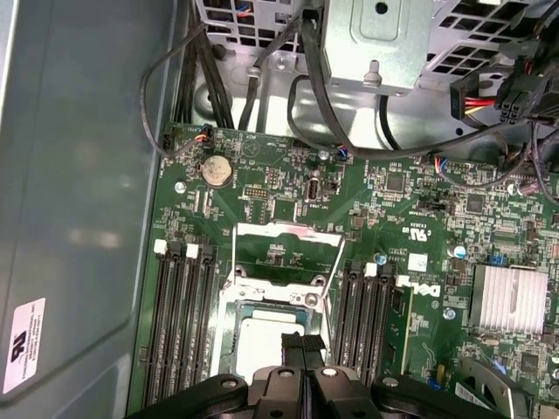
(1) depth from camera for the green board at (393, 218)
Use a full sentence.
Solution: In this image, the depth of the green board at (393, 218) is roughly 0.239 m.
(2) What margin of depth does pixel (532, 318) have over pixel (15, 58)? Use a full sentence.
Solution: The depth offset of pixel (532, 318) relative to pixel (15, 58) is 0.133 m.
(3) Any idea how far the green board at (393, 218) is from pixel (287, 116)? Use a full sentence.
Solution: The real-world distance between the green board at (393, 218) and pixel (287, 116) is approximately 0.106 m.
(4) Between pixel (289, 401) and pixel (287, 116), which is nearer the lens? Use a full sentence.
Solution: Of pixel (287, 116) and pixel (289, 401), the lower depth value goes to pixel (289, 401).
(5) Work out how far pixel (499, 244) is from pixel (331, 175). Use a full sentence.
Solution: The estimated distance from pixel (331, 175) to pixel (499, 244) is 0.128 m.
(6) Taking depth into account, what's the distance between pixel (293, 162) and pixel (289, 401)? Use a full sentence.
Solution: Measured in 3D, the distance from pixel (293, 162) to pixel (289, 401) is 0.171 m.
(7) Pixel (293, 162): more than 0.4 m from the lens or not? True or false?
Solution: False
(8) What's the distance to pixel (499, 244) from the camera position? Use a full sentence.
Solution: In this image, the depth of pixel (499, 244) is roughly 0.240 m.
